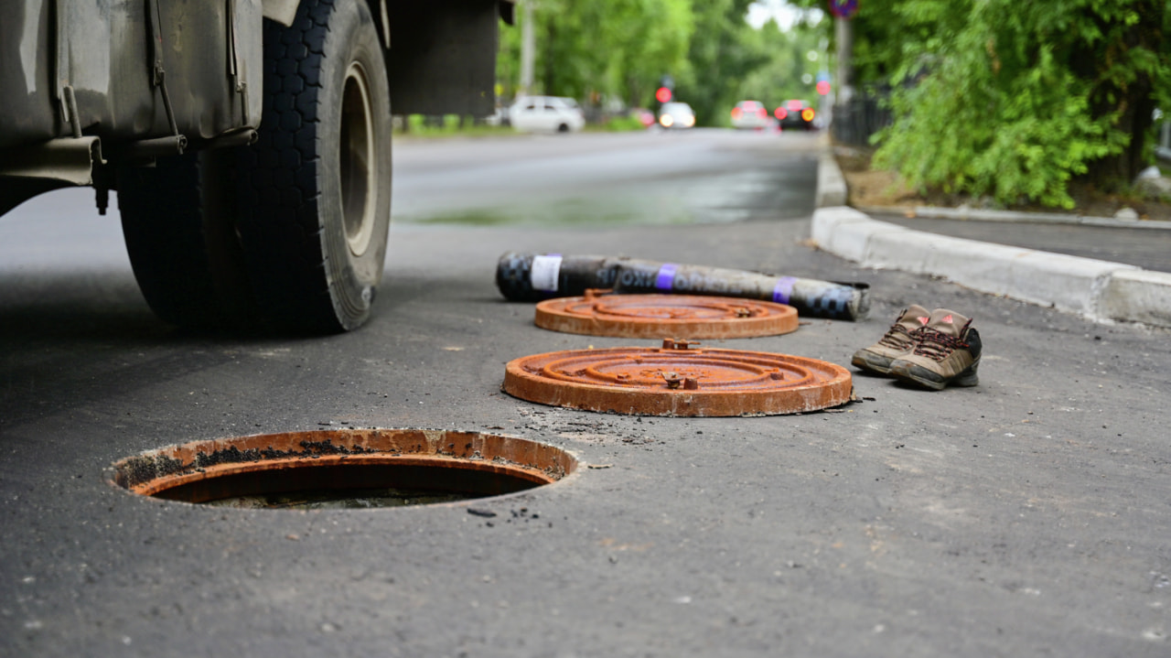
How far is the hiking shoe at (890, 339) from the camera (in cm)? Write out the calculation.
Edges: (862, 369), (928, 310)
True size across the view ~ 30.8 cm
Size in pixels = sqrt((928 - 862)**2 + (369 - 310)**2) = 89 px
Focal length ~ 1320 px
Depth = focal length * true size / size in pixels = 1320 * 30.8 / 89 = 456.8 cm
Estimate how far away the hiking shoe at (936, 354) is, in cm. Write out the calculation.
Edges: (890, 364), (979, 364)
True size across the view ~ 29.6 cm
Size in pixels = 979 - 890 = 89 px
Depth = focal length * true size / size in pixels = 1320 * 29.6 / 89 = 439.0 cm
